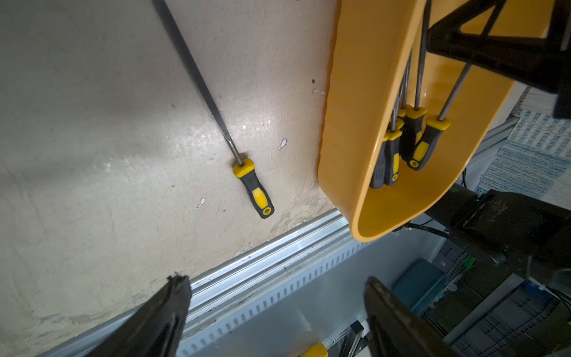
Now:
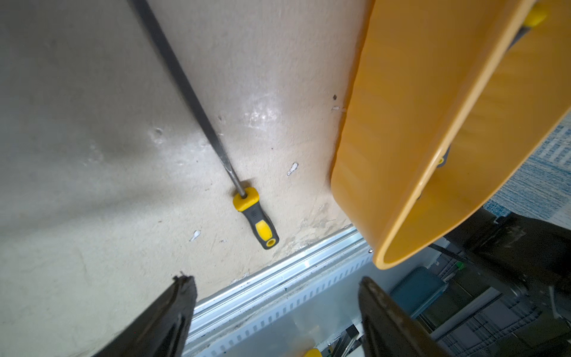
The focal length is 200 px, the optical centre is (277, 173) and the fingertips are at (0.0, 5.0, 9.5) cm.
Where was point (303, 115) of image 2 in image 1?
[288, 96]
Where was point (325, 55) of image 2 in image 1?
[302, 46]
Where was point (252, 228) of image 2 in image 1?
[250, 197]
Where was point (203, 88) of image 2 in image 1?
[207, 72]
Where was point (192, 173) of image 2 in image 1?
[199, 143]
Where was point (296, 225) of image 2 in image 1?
[290, 200]
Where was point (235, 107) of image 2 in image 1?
[232, 87]
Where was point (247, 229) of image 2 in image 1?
[246, 200]
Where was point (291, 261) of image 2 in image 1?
[288, 239]
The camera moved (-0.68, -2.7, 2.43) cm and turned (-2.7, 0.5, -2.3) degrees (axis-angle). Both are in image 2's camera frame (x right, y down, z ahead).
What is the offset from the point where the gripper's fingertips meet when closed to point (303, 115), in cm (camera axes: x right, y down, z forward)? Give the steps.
In image 1: (288, 96)
Lens distortion: small, but non-square pixels can throw off triangulation
Depth ≈ 12.0 cm
Right of the camera ≈ 1.6 cm
Down from the camera ≈ -3.3 cm
From the fingertips = (right, down, depth) - fingertips = (1.6, -3.3, 12.0) - (0.0, 5.0, 9.5) = (1.6, -8.3, 2.5) cm
Would closing now pinch that exact spot? no
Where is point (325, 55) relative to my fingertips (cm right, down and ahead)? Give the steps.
In image 1: (302, 46)
Lens distortion: small, but non-square pixels can throw off triangulation
Depth ≈ 10.6 cm
Right of the camera ≈ 2.6 cm
Down from the camera ≈ -5.9 cm
From the fingertips = (right, down, depth) - fingertips = (2.6, -5.9, 10.6) - (0.0, 5.0, 9.5) = (2.6, -10.9, 1.1) cm
Would closing now pinch that exact spot? no
